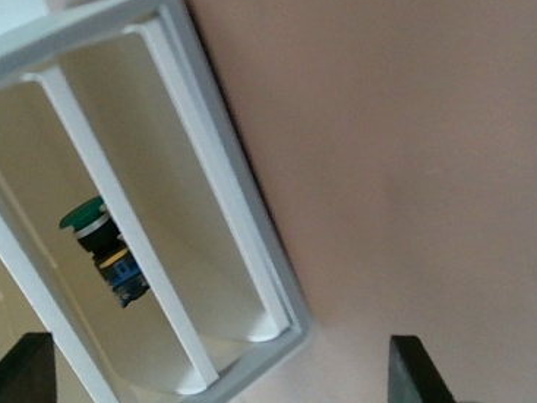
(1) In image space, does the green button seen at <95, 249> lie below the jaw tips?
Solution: no
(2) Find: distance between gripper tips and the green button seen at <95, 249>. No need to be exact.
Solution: 27 cm
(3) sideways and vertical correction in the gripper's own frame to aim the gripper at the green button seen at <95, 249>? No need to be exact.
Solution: left 11 cm, down 3 cm
